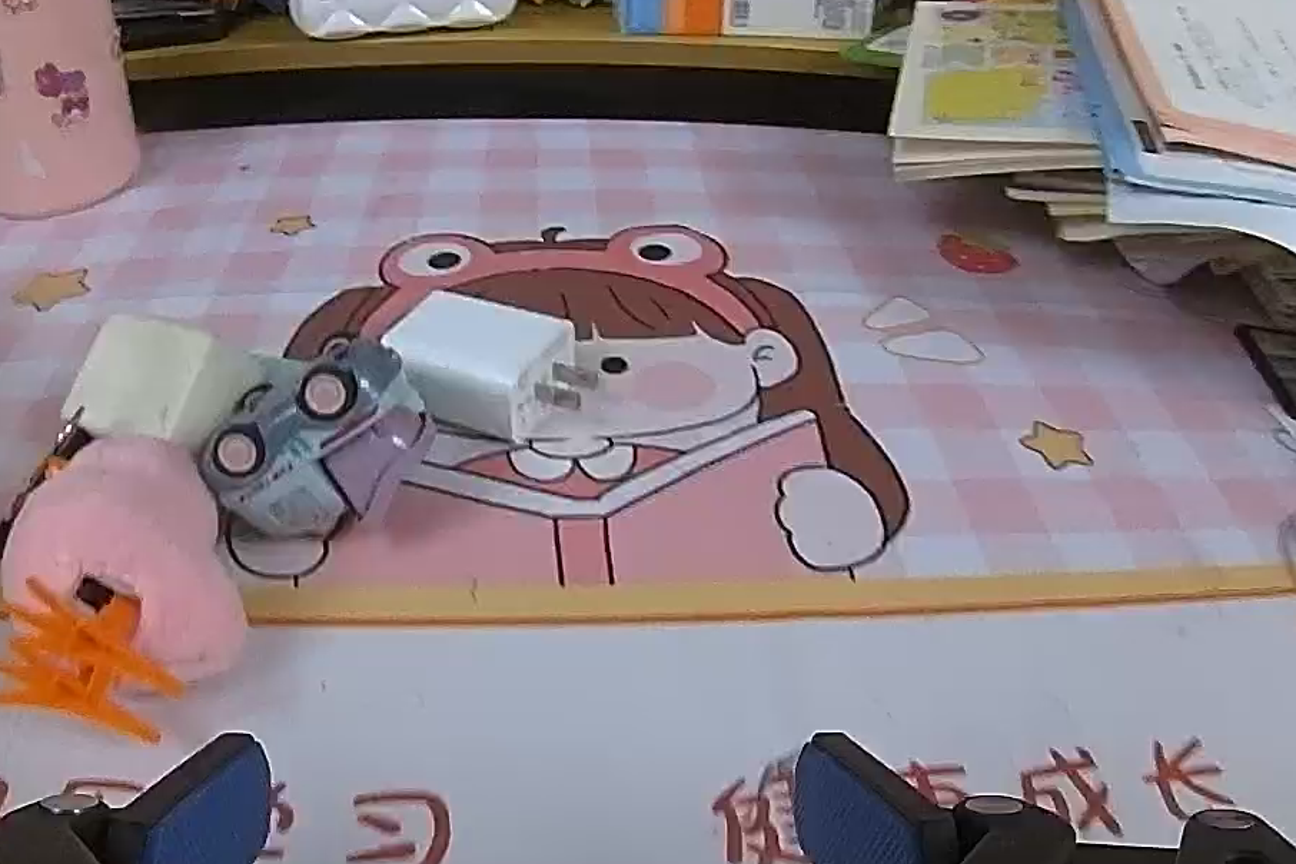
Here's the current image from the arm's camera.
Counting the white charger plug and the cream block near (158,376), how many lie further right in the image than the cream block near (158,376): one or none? one
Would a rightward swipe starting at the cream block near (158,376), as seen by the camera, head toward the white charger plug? yes
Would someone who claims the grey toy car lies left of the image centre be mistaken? no
